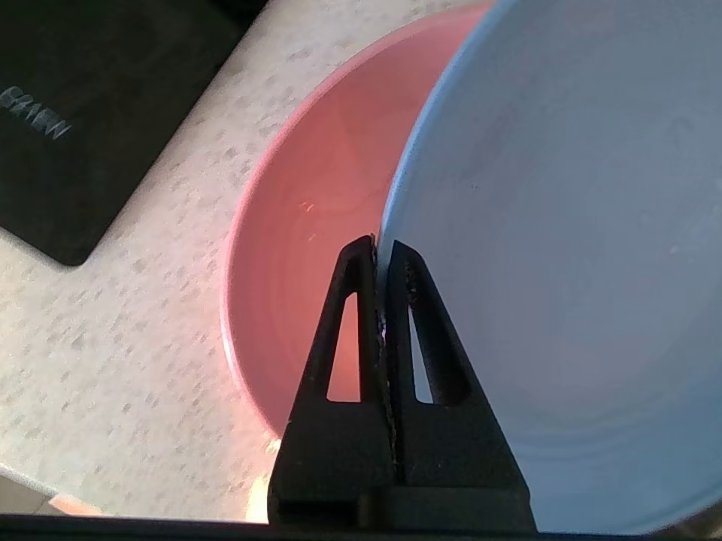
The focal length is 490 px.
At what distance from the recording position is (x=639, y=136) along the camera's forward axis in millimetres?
164

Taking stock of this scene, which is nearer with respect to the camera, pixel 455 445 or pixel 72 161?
pixel 455 445

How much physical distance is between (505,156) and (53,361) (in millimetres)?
189

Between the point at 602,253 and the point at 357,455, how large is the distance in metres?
0.139

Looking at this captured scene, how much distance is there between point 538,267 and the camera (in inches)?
6.87

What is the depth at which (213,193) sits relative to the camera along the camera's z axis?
0.182 m

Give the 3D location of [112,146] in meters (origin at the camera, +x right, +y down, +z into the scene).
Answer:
(-0.087, -0.044, 0.165)

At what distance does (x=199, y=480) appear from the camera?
8.82 inches

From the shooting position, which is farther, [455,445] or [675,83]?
[675,83]

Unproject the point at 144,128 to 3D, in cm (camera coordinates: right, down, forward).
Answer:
(-7.6, -5.0, 16.6)

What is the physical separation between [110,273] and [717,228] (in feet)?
0.746

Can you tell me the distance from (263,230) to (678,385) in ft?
0.576

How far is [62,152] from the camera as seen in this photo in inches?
6.35

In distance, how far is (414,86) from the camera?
16.9 cm

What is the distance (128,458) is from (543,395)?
180mm

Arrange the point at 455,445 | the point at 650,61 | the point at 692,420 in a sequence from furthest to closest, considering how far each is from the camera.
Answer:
the point at 692,420 > the point at 650,61 > the point at 455,445

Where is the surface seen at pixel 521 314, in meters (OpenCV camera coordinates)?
(0.057, 0.016, 0.179)

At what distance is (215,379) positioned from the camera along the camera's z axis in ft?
0.684

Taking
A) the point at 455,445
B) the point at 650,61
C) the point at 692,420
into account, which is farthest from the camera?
the point at 692,420

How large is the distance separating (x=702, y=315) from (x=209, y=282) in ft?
0.633

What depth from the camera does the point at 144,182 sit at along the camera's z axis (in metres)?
0.175

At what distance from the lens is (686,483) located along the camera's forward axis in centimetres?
20.1
